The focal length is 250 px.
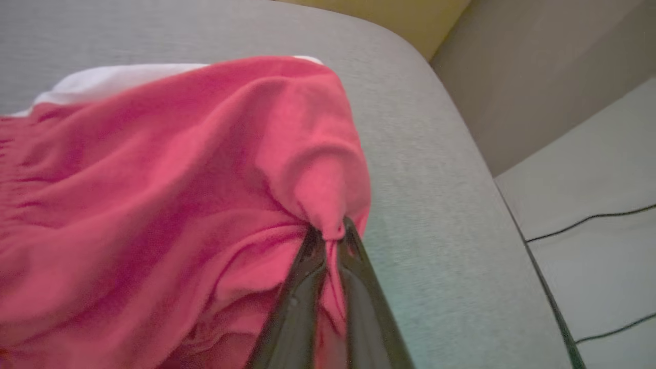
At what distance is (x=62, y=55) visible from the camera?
0.16 m

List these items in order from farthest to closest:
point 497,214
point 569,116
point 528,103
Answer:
1. point 569,116
2. point 528,103
3. point 497,214

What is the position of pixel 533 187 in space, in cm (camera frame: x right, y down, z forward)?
(45.8, -4.0, 55.4)

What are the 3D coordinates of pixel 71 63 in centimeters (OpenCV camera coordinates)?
(-17.2, -9.6, 16.0)

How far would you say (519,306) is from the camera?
182 millimetres

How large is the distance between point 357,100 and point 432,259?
0.485ft

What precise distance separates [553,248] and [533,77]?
388mm

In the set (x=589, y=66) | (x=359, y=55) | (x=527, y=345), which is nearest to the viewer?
(x=527, y=345)

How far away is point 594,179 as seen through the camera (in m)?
0.46

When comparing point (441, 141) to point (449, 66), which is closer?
point (441, 141)

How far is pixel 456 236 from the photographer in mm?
188

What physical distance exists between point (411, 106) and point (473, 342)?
0.21 metres

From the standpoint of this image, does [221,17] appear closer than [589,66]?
Yes

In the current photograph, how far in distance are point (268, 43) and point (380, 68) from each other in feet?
0.38

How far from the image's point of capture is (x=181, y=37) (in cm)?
20.1

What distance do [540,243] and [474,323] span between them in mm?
553

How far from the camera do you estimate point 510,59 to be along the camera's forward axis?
0.37 metres

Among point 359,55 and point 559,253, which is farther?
point 559,253

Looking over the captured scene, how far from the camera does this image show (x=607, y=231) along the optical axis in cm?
45.1

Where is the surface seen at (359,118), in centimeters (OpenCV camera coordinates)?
(2.7, -7.4, 21.5)

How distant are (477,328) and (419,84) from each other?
243 millimetres

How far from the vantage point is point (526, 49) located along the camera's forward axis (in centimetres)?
35.0

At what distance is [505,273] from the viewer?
0.19m
